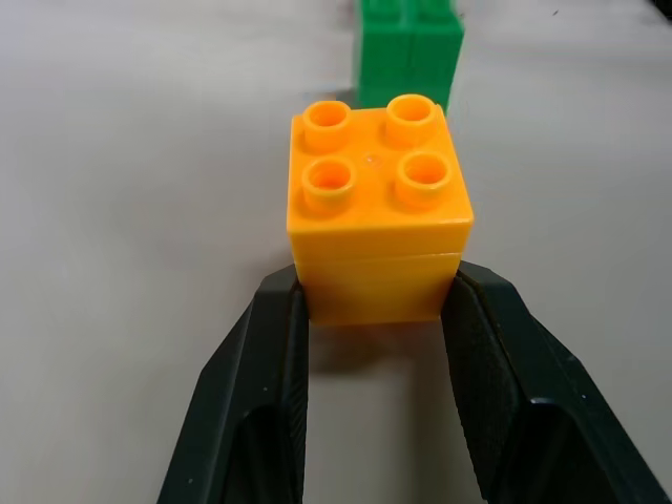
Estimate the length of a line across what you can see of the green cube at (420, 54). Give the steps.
True span ~ 3.2 cm
Edge pixels: (355, 51), (458, 56)
Span in the image = sqrt((458 - 355)**2 + (56 - 51)**2) = 103 px
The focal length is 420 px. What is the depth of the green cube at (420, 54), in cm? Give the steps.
Depth = focal length * true span / span in the image = 420 * 3.2 / 103 = 13.0 cm
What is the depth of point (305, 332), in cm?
8.7
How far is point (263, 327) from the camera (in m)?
0.073
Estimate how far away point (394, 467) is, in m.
0.083
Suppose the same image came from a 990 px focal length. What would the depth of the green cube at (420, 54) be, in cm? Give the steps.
Depth = focal length * true span / span in the image = 990 * 3.2 / 103 = 30.8 cm
